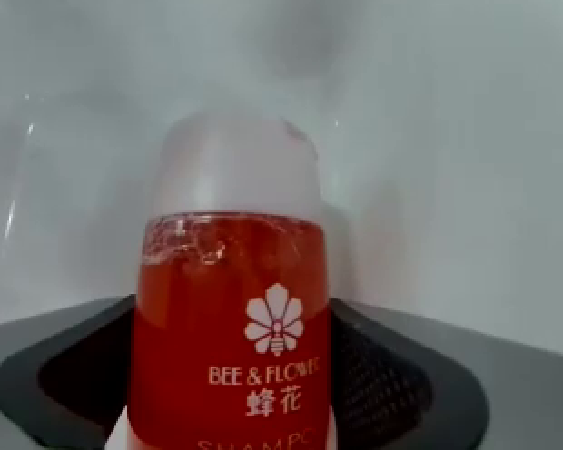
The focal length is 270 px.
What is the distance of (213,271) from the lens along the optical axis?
66 millimetres

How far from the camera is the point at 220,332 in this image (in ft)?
0.212

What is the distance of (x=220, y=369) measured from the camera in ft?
0.210

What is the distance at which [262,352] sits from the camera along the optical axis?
2.63 inches

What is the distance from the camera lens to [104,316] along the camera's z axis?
0.071 metres

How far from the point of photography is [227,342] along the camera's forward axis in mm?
65

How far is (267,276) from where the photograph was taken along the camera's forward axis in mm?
68

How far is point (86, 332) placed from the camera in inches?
2.37
